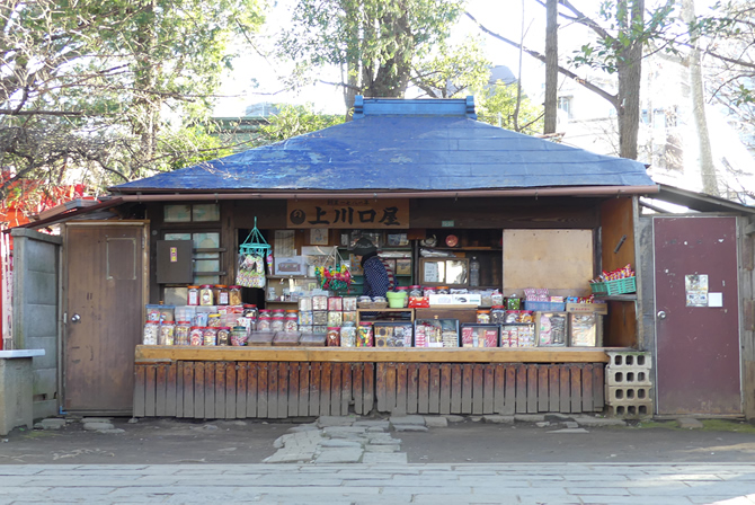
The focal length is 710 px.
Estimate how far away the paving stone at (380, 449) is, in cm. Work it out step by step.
Opposite edges: (364, 448), (400, 448)
Real size ≈ 37.6 cm
Size in pixels = 400 - 364 = 36 px
Depth = focal length * real size / size in pixels = 710 * 37.6 / 36 = 741.6 cm
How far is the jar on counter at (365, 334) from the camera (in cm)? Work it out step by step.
Opposite edges: (365, 322), (365, 347)
Real size ≈ 33.5 cm
Size in pixels = 347 - 322 = 25 px
Depth = focal length * real size / size in pixels = 710 * 33.5 / 25 = 951.4 cm
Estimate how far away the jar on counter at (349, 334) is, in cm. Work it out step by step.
Opposite edges: (348, 322), (348, 347)
Real size ≈ 33.8 cm
Size in pixels = 347 - 322 = 25 px
Depth = focal length * real size / size in pixels = 710 * 33.8 / 25 = 959.9 cm
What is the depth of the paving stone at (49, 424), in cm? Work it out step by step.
Opposite edges: (34, 424), (66, 423)
Real size ≈ 40.6 cm
Size in pixels = sqrt((66 - 34)^2 + (424 - 423)^2) = 32 px
Depth = focal length * real size / size in pixels = 710 * 40.6 / 32 = 900.8 cm
